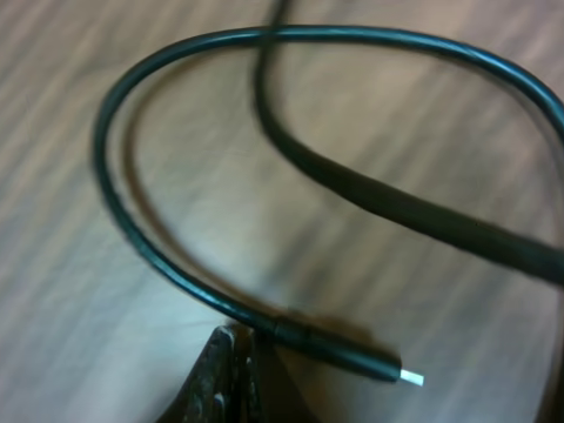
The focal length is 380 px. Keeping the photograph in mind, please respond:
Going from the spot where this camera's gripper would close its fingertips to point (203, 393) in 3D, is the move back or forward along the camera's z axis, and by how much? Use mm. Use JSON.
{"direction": "back", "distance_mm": 33}

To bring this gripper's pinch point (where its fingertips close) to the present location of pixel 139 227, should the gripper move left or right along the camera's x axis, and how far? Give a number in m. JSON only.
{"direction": "left", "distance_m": 0.032}

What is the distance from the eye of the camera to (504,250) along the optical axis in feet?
0.330

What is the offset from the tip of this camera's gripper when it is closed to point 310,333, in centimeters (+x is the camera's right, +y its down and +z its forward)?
(1.6, -0.4, 0.3)

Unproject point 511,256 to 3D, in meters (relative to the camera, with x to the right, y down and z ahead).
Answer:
(0.057, 0.011, 0.101)

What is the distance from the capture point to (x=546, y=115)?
0.360 feet

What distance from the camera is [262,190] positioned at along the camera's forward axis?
4.27 inches

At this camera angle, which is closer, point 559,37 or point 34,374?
point 34,374

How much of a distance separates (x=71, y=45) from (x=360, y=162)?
99mm

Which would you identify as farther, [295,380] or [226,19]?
[226,19]

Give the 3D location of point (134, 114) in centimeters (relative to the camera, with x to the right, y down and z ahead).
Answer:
(-4.5, -3.0, 11.2)

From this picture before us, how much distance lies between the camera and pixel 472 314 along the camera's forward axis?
0.103 metres

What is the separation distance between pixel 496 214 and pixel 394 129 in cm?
3.6

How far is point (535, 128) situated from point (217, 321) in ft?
0.339

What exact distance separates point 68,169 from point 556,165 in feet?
0.456

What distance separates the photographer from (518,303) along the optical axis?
4.08 inches

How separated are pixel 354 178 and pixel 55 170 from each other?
0.287 ft

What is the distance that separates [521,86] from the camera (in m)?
0.110

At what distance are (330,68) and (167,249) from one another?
0.236 feet

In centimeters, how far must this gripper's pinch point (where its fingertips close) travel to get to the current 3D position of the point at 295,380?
1.6

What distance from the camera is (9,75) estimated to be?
0.115 meters

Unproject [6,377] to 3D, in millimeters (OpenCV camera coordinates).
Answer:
(-75, 46, 97)

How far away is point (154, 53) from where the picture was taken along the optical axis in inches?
4.59

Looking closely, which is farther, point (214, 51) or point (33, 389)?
point (214, 51)

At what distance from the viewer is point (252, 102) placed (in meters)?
0.114
